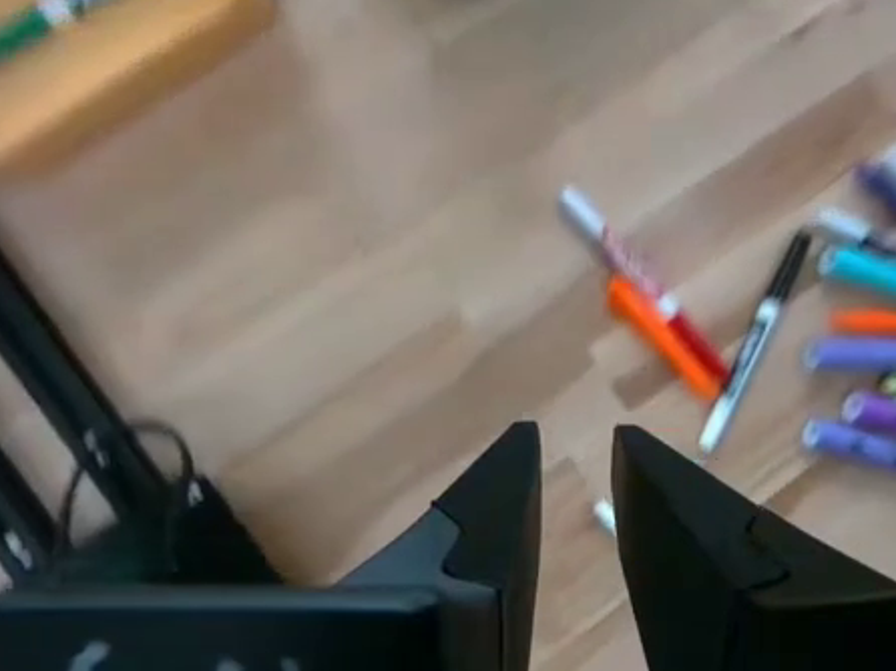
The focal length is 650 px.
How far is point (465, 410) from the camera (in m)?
0.349
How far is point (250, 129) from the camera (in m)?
0.330
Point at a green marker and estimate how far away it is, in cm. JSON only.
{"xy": [55, 11], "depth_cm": 31.0}
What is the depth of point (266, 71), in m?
0.330
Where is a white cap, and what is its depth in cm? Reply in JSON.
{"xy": [836, 221], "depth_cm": 37.4}
